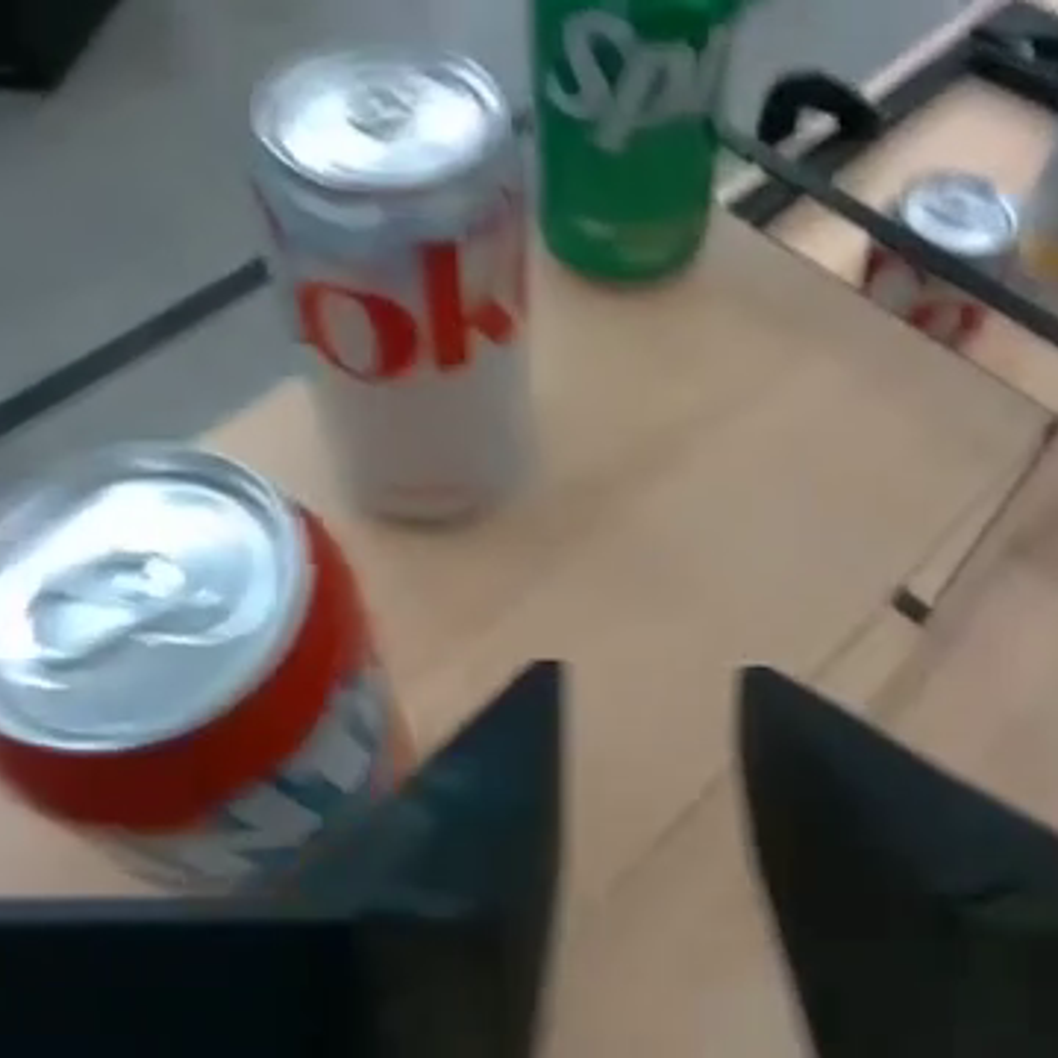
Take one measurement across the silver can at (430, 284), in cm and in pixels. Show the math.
True span ≈ 5.9 cm
Opposite edges: (284, 294), (527, 279)
Span in pixels = √((527 − 284)² + (294 − 279)²) = 243 px
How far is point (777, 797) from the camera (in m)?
0.089
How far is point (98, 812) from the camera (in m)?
0.138
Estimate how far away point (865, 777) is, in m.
0.075
